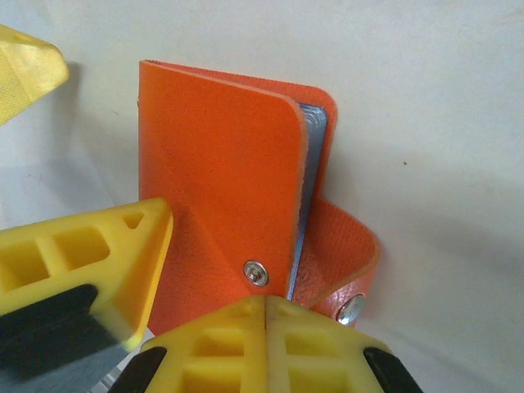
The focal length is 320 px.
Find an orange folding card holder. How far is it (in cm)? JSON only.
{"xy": [223, 137], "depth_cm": 8.6}
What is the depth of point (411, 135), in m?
0.078
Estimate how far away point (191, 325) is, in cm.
7.3
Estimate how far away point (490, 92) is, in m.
0.068
